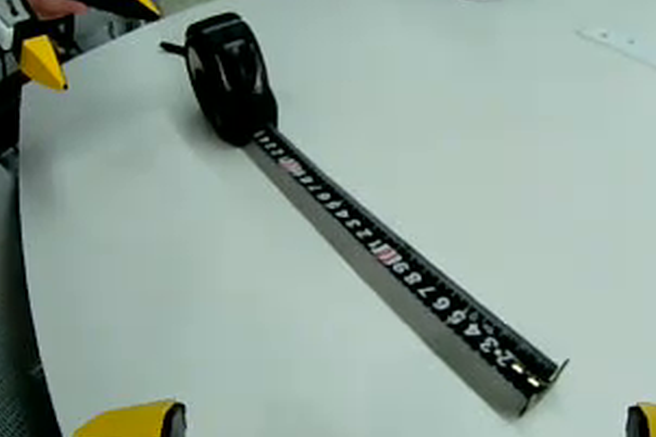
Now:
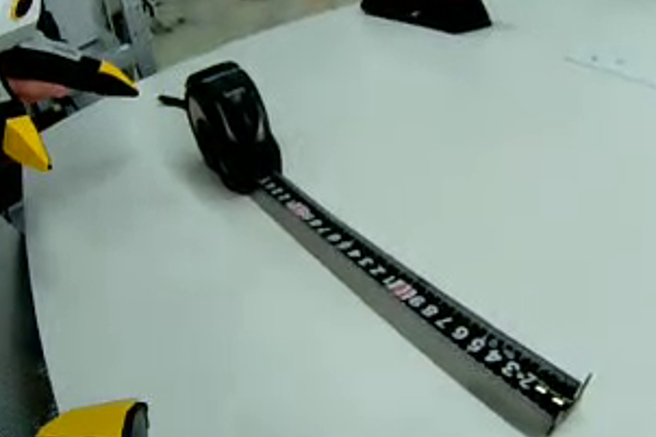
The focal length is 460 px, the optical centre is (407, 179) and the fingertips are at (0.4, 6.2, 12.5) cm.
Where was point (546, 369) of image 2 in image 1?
[524, 348]
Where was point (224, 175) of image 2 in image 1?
[219, 126]
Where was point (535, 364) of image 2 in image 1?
[513, 342]
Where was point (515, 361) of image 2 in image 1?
[494, 338]
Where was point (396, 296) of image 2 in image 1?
[380, 261]
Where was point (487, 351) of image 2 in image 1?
[467, 324]
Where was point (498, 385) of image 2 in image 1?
[475, 361]
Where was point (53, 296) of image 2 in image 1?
[43, 242]
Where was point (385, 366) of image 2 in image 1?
[364, 331]
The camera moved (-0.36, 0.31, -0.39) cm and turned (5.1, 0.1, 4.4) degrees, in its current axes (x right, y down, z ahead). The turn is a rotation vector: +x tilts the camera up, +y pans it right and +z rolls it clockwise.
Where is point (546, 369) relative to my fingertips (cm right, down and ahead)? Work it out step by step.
Match in image 1: (524, 348)
Lens distortion: too large to triangulate
Depth by eye ≈ 18.1 cm
Right of the camera ≈ 6.0 cm
Down from the camera ≈ 8.2 cm
Offset = (right, down, depth) - fingertips = (6.0, 8.2, 18.1) - (0.4, 6.2, 12.5) = (5.6, 2.0, 5.6) cm
Between the fingers? no
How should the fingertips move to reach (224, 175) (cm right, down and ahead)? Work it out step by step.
Match in image 1: (219, 126)
Lens distortion: small
Corrected for the turn = (219, 126) rotated by (-5.1, -0.1, -4.4) degrees = (217, 182)
Disparity in x = 217 - 224 = -7 px, too small to triangulate
Depth by eye ≈ 32.3 cm
Right of the camera ≈ -13.6 cm
Down from the camera ≈ -0.3 cm
Offset = (right, down, depth) - fingertips = (-13.6, -0.3, 32.3) - (0.4, 6.2, 12.5) = (-14.0, -6.5, 19.8) cm
Between the fingers? no
